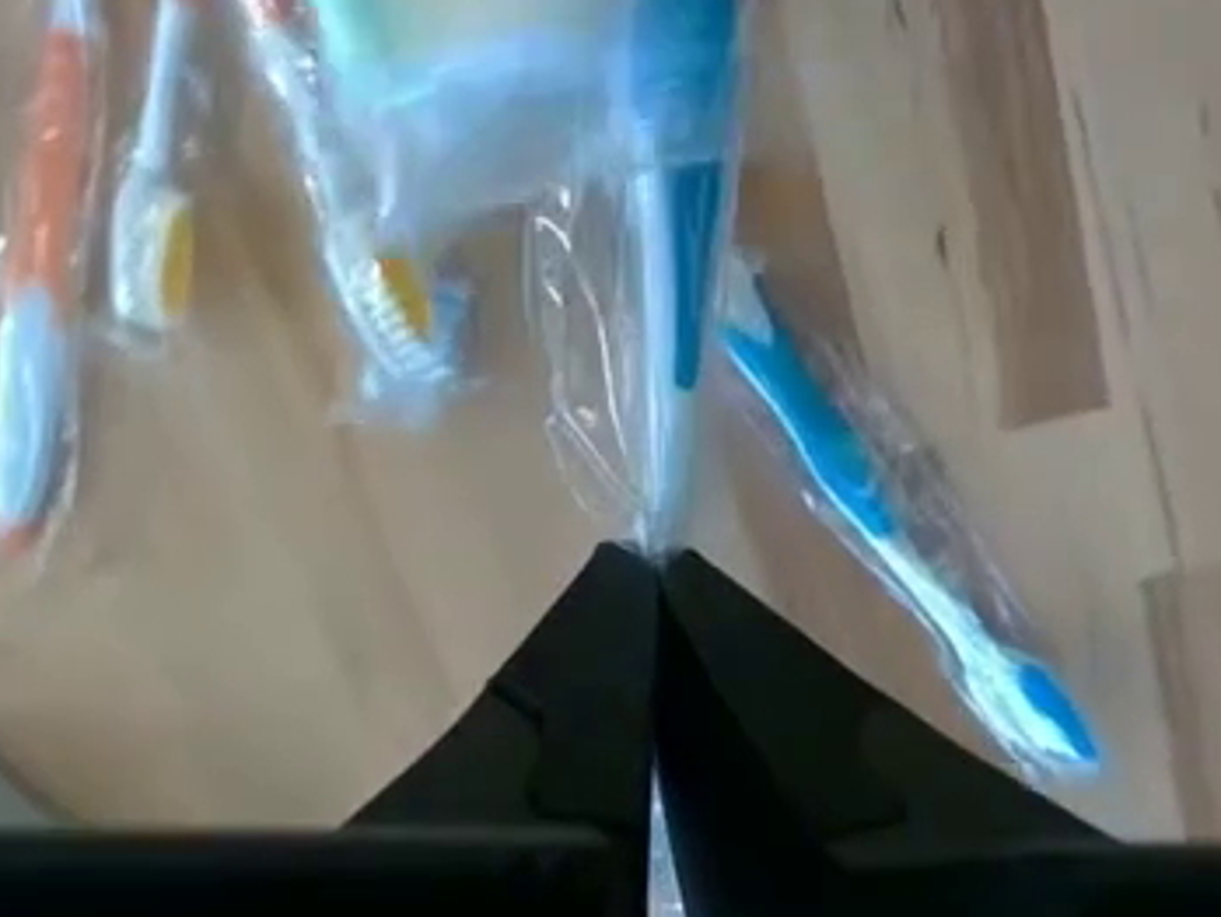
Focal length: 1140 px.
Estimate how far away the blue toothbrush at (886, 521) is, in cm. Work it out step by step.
Real span ≈ 12.2 cm
Endpoints: (725, 306), (1073, 771)
Apparent span = √((1073 − 725)² + (771 − 306)²) = 581 px
Distance from the camera = focal length × real span ÷ apparent span = 1140 × 12.2 ÷ 581 = 23.9 cm
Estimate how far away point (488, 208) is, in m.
0.22
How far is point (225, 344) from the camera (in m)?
0.24
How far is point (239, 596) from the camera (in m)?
0.26
